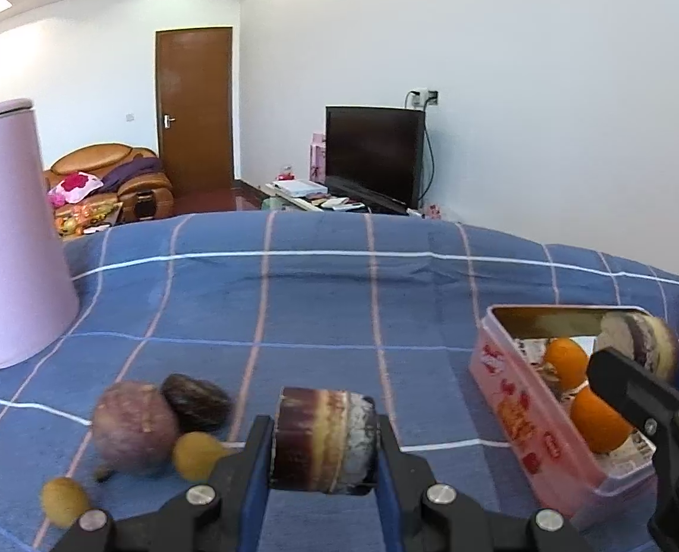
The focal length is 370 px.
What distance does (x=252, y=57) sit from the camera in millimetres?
3282

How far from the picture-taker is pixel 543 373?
20.7cm

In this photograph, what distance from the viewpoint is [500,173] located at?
4.223ft

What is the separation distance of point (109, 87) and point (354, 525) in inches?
172.94

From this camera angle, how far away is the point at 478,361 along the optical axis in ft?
0.76

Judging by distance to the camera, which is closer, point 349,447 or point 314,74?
point 349,447

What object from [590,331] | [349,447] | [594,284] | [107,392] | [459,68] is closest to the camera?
[349,447]

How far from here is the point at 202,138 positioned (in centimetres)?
383.0

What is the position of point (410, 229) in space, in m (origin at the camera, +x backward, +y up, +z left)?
(-0.326, 0.043, -0.064)

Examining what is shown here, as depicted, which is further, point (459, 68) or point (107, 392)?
point (459, 68)

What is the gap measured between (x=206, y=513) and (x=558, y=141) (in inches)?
53.73

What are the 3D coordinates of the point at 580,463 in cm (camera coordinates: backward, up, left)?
(-12.3, -7.9, -11.2)

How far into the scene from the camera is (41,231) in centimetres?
23.2

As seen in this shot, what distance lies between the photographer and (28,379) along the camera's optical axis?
19.4 cm

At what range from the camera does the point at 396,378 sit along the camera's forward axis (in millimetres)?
230

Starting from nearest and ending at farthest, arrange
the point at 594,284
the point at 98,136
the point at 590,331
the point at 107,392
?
the point at 107,392 → the point at 590,331 → the point at 594,284 → the point at 98,136

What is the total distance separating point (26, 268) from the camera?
216 mm

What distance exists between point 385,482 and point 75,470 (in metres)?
0.17

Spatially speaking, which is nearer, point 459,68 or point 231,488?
point 231,488

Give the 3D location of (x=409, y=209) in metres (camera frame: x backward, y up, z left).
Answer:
(-1.501, 0.283, -0.295)

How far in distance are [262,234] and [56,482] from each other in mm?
253

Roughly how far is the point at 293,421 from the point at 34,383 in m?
0.24

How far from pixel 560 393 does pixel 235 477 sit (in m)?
0.21
